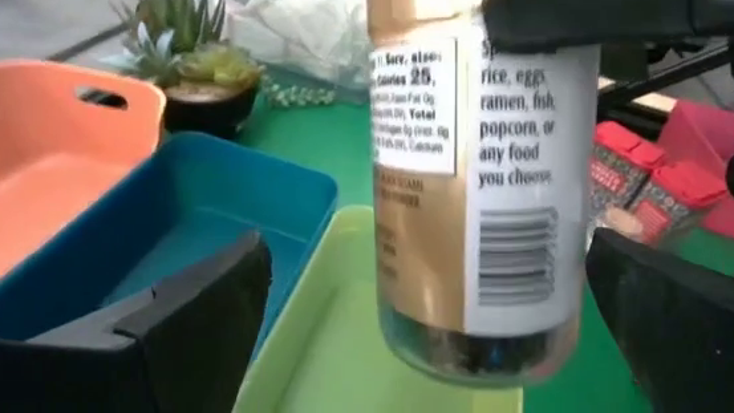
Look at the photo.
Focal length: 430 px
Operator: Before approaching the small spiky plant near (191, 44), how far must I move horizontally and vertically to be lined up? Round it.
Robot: 18 cm left, 4 cm up
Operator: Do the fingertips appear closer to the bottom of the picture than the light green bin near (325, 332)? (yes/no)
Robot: No
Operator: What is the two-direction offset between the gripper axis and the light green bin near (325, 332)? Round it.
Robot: 5 cm left, 14 cm down
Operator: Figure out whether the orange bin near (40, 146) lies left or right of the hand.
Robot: Left
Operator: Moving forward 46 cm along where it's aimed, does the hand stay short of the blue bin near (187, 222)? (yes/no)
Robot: No
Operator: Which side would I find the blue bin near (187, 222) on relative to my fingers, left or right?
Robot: Left
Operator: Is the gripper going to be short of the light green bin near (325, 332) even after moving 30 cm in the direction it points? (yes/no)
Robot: No
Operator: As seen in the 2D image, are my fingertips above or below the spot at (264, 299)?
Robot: Above
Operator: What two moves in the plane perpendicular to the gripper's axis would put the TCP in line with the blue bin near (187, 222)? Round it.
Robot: 16 cm left, 9 cm down
